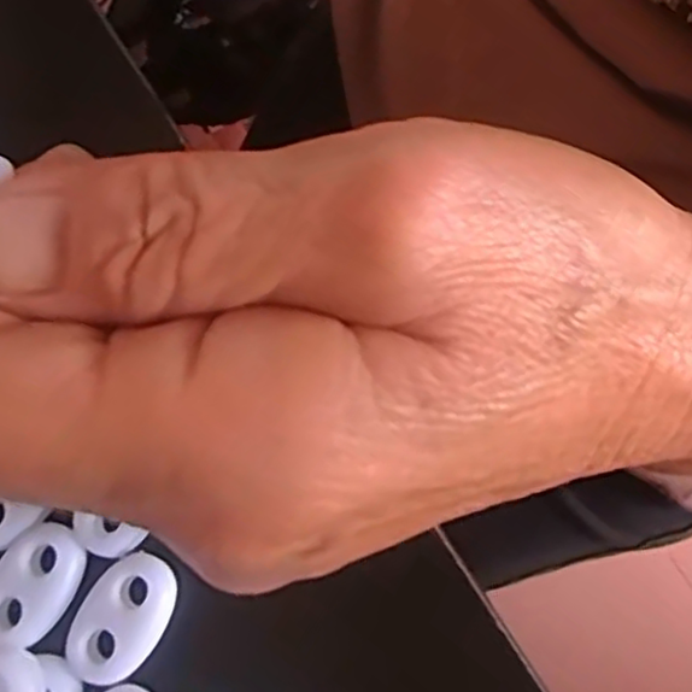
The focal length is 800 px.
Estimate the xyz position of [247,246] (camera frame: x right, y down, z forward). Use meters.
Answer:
(-0.011, -0.012, 0.096)

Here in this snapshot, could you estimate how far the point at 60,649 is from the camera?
163mm

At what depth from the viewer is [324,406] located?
9.2 cm

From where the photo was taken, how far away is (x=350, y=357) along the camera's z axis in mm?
92

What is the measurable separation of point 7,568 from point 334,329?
102 mm

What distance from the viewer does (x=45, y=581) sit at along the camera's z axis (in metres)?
0.164

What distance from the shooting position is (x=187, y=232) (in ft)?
0.323

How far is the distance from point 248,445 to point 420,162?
0.037 m

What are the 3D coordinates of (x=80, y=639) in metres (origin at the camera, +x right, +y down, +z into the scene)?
(-0.047, 0.052, 0.161)

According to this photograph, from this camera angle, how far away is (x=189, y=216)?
0.098 meters

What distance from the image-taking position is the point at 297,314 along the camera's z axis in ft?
0.318

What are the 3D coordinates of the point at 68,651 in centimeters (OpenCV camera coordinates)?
(-4.9, 5.4, 16.1)

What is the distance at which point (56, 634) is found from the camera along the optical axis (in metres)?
0.164

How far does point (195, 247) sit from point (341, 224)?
0.018 meters

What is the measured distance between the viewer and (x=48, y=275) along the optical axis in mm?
107

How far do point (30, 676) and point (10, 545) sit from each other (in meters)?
0.024

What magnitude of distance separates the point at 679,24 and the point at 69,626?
19.2 cm

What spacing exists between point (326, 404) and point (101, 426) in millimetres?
25
